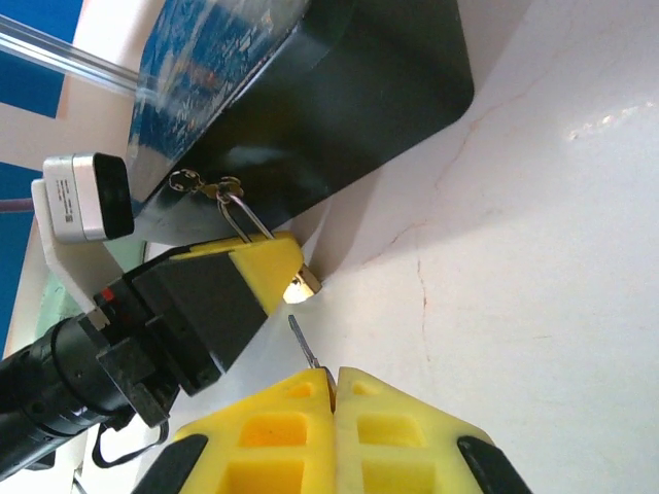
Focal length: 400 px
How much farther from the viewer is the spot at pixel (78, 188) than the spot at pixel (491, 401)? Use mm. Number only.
46
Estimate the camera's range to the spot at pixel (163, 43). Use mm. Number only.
278
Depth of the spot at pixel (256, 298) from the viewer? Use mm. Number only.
191
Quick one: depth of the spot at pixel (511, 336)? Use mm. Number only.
138
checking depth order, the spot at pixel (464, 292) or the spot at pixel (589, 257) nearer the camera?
spot at pixel (589, 257)
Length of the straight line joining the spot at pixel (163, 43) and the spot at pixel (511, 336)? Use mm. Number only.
283
